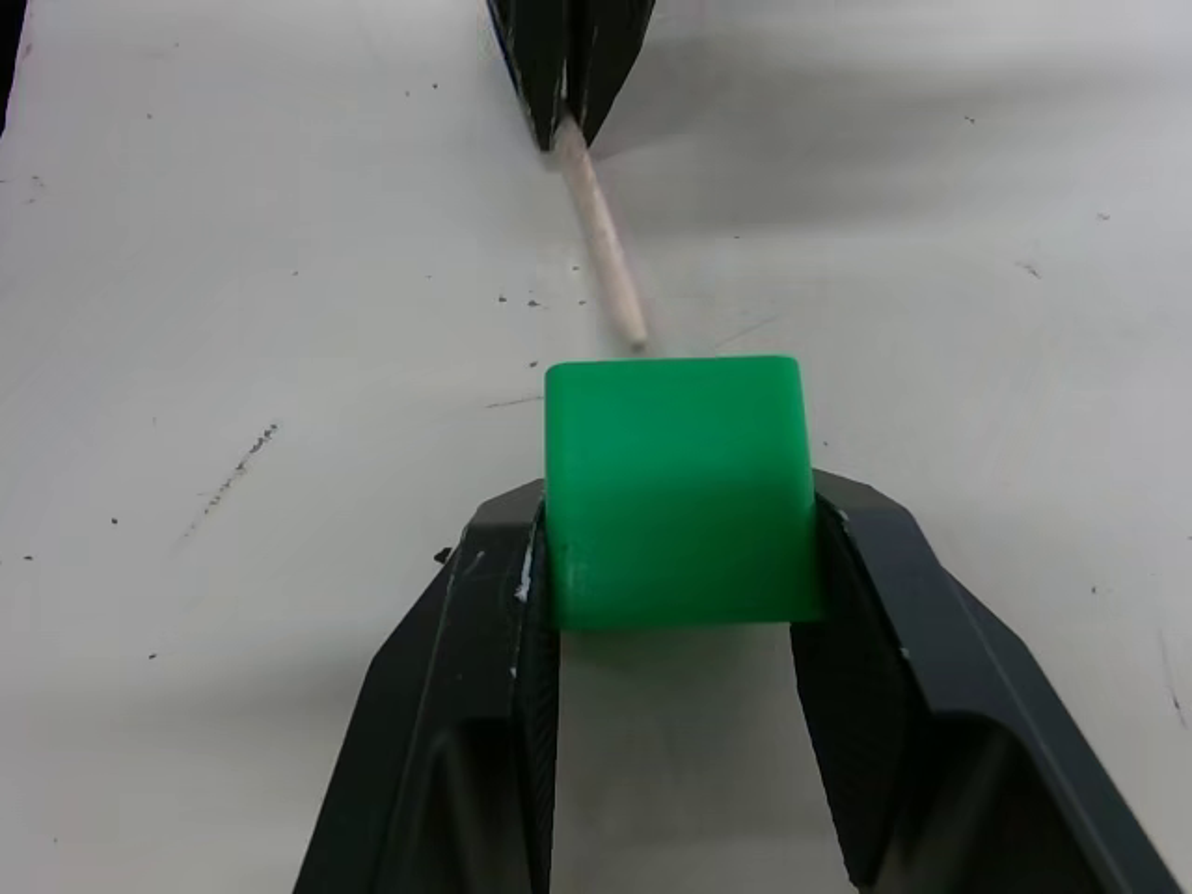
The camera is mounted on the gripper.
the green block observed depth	7.8 cm.
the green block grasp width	2.9 cm.
